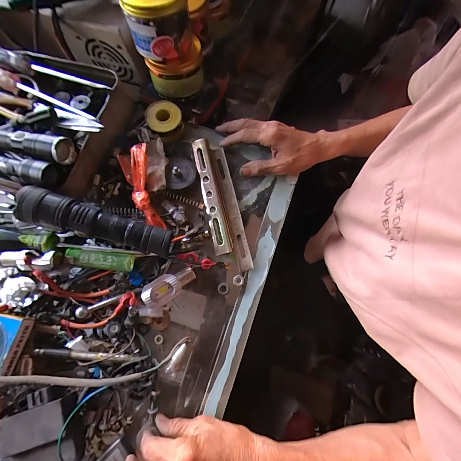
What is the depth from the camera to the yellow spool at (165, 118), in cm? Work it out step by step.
Edge pixels: (166, 100), (166, 141)
Physical span across the line of sight ≈ 6.2 cm
Apparent span = 141 - 100 = 41 px
Focal length ≈ 250 px
Distance = focal length · physical span / apparent span = 250 · 6.2 / 41 = 37.8 cm
